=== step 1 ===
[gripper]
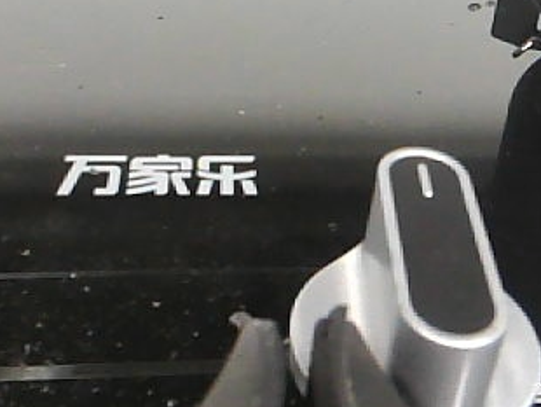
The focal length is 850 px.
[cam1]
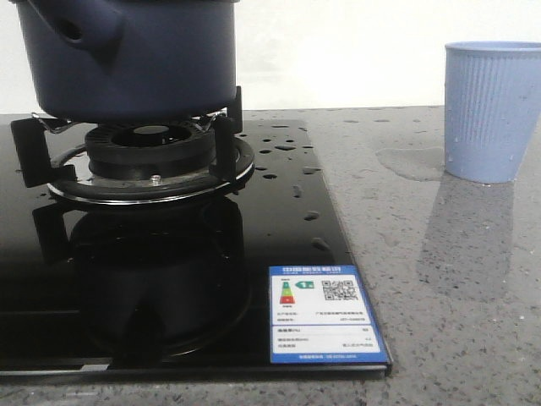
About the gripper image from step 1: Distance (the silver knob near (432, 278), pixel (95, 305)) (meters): 0.07
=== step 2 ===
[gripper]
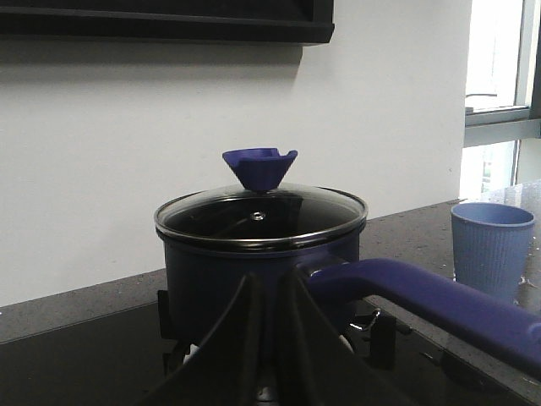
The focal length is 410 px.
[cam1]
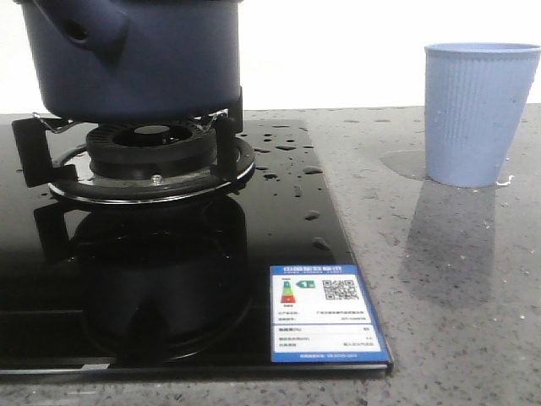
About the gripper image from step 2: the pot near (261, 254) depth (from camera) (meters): 0.27
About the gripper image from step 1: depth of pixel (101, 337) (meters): 0.17
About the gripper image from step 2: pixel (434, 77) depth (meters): 0.76
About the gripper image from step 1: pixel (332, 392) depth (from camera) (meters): 0.09
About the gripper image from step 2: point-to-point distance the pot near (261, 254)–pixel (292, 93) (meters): 0.40
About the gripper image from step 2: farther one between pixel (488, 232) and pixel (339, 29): pixel (339, 29)
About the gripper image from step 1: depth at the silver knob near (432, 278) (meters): 0.13
